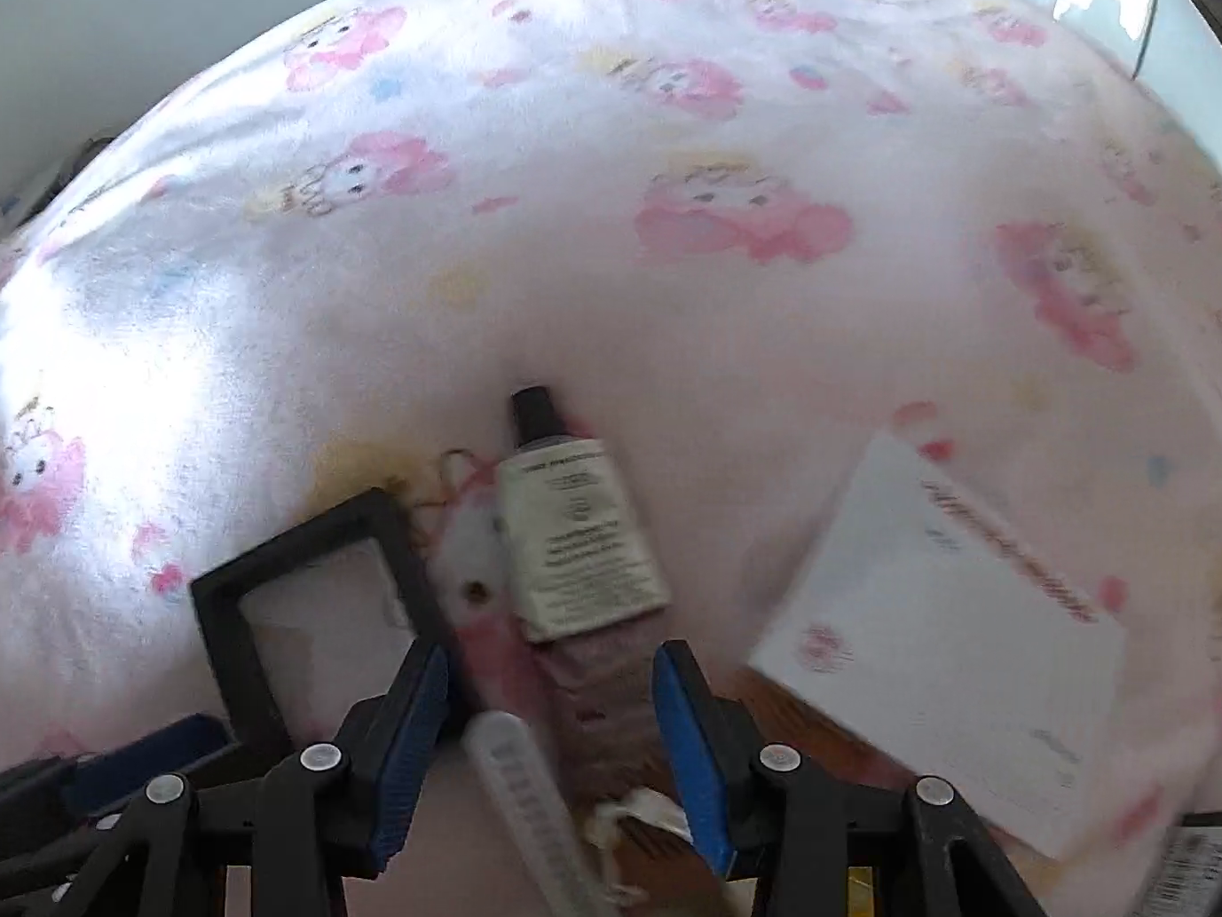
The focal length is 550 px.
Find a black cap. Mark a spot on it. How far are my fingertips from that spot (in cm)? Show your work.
Where the fingertips would meet: pixel (552, 660), depth ≈ 12.9 cm
Black cap: pixel (537, 415), depth ≈ 15.0 cm
Forward = object depth - fingertip depth = 15.0 - 12.9 = 2.1 cm
Right of the fingertips ≈ -0.4 cm
Down from the fingertips ≈ -6.2 cm
Straight-line distance = sqrt(forward^2 + right^2 + down^2) = sqrt(2.1^2 + (-0.4)^2 + (-6.2)^2) = 6.6 cm
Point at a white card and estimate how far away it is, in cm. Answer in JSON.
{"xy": [947, 641], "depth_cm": 12.4}
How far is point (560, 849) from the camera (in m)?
0.123
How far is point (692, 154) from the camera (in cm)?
20.1
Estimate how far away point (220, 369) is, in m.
0.160
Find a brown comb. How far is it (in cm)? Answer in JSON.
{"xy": [672, 854], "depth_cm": 11.9}
